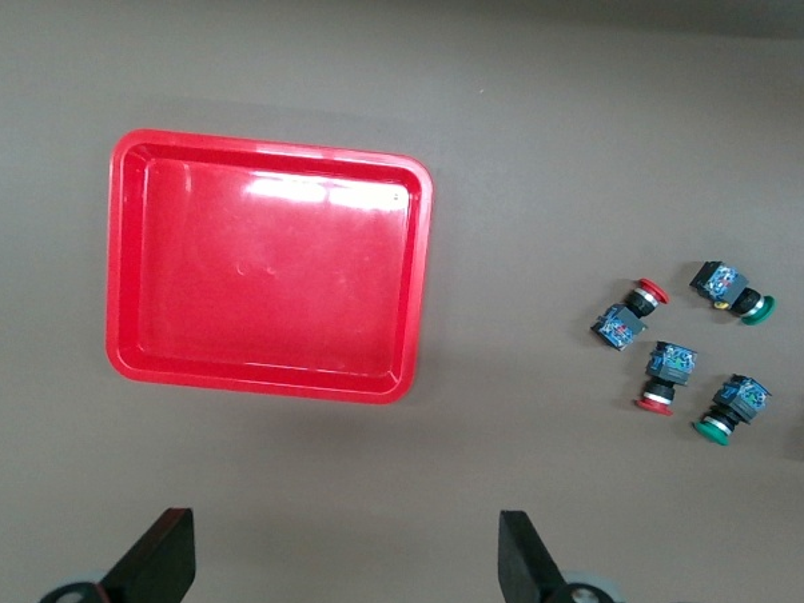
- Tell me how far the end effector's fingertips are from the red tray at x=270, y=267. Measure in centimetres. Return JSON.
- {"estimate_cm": 43.9}
